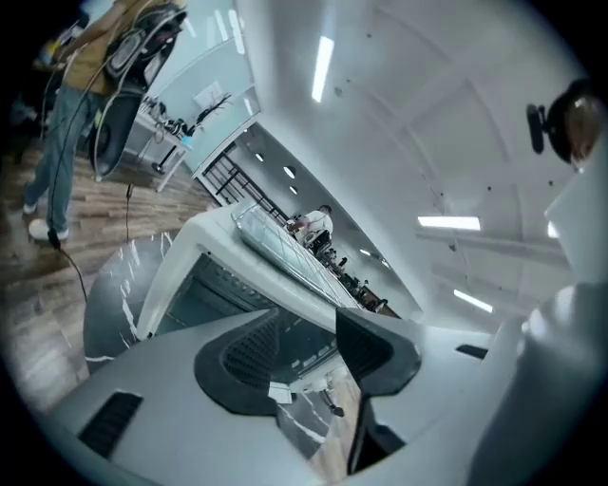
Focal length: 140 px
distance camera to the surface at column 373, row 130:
2.424 m
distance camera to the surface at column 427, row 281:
3.933 m
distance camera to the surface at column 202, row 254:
0.124 m
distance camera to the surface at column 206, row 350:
0.049 m
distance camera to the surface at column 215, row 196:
3.016 m
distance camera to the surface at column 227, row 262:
0.126 m
